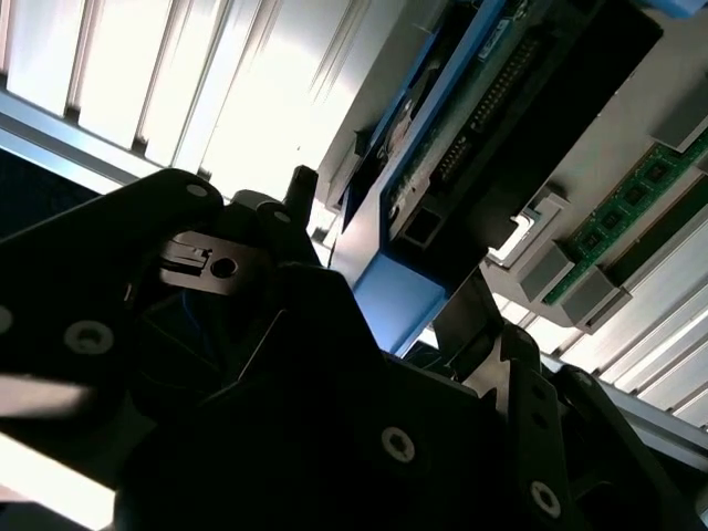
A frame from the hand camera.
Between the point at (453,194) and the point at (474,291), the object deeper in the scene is the point at (474,291).
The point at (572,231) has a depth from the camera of 26.7 cm.
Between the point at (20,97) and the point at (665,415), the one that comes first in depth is the point at (20,97).
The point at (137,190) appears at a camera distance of 9.3 cm.
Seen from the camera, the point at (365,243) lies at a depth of 12.1 cm.
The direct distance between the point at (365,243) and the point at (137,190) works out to 5.8 cm.
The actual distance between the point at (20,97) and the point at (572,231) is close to 33.0 cm.
